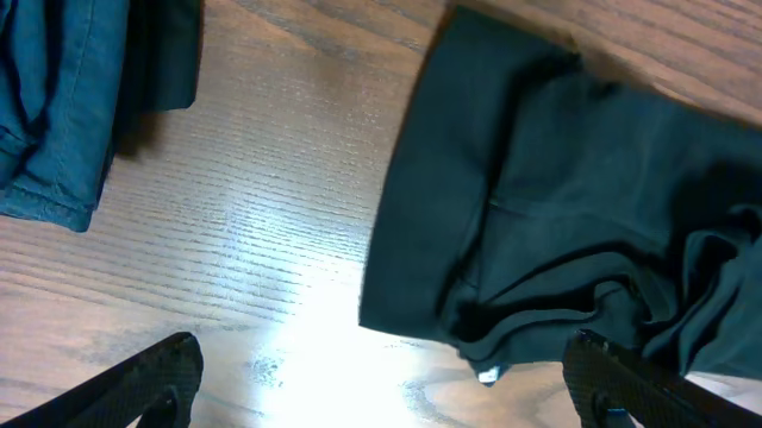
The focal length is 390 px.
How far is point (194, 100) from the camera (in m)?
0.219
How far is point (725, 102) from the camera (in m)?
0.254
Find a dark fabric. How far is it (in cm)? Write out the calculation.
Pixel: (569, 219)
Edges: (538, 361), (643, 93)
Size in pixels = sqrt((643 - 538)^2 + (361 - 93)^2) = 288 px
Physical size ≈ 19.4 cm
Depth = focal length * physical size / size in pixels = 390 * 19.4 / 288 = 26.3 cm
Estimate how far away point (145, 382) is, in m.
0.073
